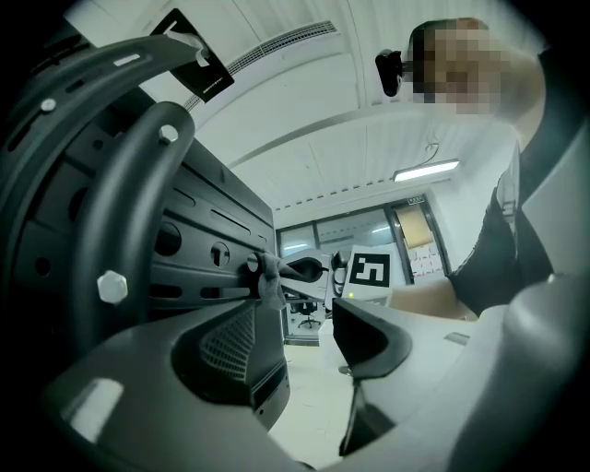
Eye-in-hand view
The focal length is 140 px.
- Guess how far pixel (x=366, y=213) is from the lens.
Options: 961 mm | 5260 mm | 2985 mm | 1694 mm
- 2985 mm
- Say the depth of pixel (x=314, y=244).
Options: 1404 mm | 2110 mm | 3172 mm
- 3172 mm
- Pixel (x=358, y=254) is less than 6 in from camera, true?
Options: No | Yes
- No
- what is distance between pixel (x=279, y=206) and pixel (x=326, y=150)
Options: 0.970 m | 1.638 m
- 1.638 m
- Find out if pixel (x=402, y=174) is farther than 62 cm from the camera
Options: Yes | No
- Yes
